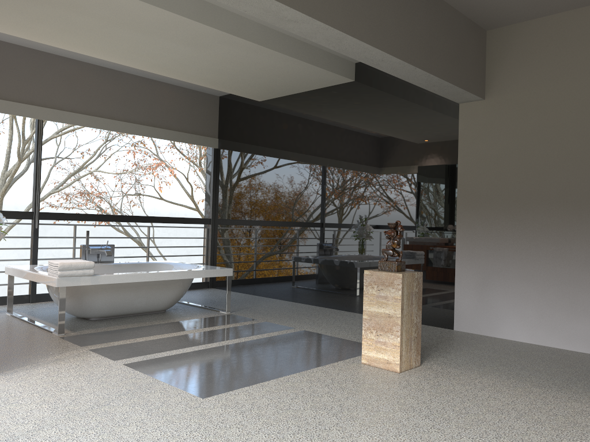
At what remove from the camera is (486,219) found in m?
5.00

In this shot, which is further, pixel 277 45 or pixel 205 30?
pixel 277 45

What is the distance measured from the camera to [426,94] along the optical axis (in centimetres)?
550

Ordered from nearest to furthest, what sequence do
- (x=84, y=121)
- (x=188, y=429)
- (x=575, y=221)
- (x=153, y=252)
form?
1. (x=188, y=429)
2. (x=575, y=221)
3. (x=84, y=121)
4. (x=153, y=252)

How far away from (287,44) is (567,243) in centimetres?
331

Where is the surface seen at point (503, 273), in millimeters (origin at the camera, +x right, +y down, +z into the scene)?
(1987, 550, 4862)

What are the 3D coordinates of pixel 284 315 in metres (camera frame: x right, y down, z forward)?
(-0.11, 1.12, 5.72)

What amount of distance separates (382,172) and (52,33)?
3683 mm

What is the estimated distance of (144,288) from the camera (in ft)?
17.2

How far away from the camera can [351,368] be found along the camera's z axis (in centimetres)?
368

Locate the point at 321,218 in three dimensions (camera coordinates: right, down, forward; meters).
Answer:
(0.33, 0.03, 6.46)

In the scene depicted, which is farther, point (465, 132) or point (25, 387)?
point (465, 132)

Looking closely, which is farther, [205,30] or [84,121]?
[84,121]

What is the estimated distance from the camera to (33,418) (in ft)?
8.44

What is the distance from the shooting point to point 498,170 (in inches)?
194

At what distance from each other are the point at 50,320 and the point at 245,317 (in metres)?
1.95

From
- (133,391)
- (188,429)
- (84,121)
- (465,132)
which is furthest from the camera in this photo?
(84,121)

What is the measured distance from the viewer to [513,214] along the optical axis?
4.82 m

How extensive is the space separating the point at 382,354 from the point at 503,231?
2.01 m

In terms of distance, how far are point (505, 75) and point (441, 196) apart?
132 cm

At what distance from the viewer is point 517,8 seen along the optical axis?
14.9 feet

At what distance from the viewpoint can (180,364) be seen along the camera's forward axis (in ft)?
11.9

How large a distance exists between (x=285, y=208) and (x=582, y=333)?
3791 mm
